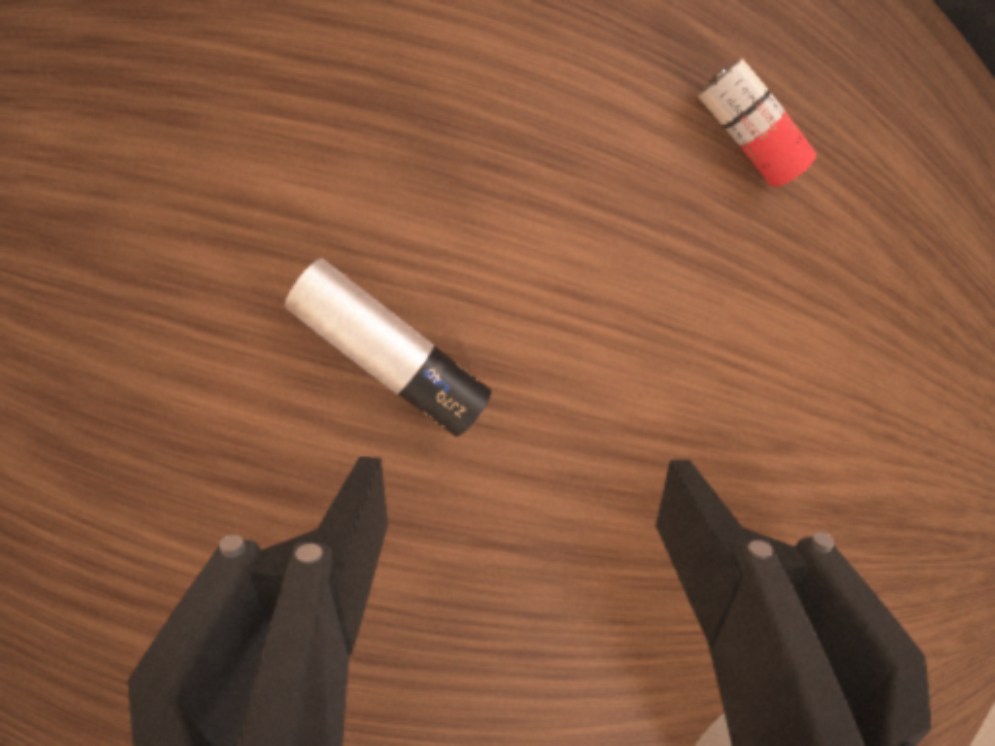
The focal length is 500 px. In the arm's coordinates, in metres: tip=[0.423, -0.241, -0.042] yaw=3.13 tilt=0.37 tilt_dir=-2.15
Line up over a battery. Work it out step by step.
Battery: at (387, 348)
Where the gripper would land: (486, 456)
Gap right in the picture ≈ -0.033 m
Gap up in the picture ≈ 0.035 m
Picture right, in the arm's axes = (cos(yaw), sin(yaw)) = (cos(3.13), sin(3.13)) = (-1.000, 0.012)
Picture up, in the arm's axes = (-sin(yaw), cos(yaw)) = (-0.012, -1.000)
Move = gap right * picture right + gap up * picture up = -0.033 * (-1.000, 0.012) + 0.035 * (-0.012, -1.000) = (0.033, -0.035) m
New position = tip + move = (0.423, -0.241) + (0.033, -0.035) = (0.456, -0.276) m
Distance to move = sqrt(0.033^2 + (-0.035)^2) = 0.048 m
Lined up to begin with (within 0.02 m)? 0.048 >= 0.02, so no
